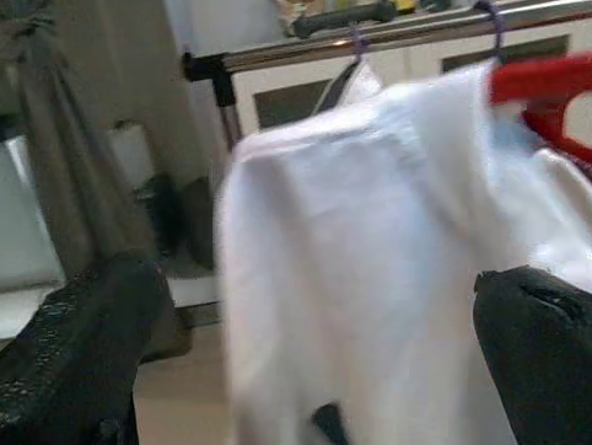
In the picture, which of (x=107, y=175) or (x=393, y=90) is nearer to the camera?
(x=393, y=90)

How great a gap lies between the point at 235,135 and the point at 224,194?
1.308 feet

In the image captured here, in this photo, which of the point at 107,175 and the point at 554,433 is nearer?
the point at 554,433

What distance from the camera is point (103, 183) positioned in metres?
1.226

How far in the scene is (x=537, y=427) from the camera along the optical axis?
80 millimetres

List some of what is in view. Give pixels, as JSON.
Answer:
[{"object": "white cloth", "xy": [370, 255]}]

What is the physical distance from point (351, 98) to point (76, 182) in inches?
38.94

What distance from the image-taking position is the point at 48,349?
2.54 inches

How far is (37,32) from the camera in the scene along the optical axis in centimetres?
112.1

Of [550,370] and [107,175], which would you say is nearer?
[550,370]

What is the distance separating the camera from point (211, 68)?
1.723 feet

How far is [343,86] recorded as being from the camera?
444 millimetres

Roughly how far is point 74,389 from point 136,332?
0.022m

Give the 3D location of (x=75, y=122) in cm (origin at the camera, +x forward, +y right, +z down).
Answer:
(117.4, -52.7, -23.9)

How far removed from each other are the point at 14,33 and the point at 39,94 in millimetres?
139

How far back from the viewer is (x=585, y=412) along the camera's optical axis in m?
0.069

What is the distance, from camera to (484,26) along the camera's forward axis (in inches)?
15.75

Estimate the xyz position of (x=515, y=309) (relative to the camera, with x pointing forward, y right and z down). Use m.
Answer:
(0.087, 0.038, 0.015)
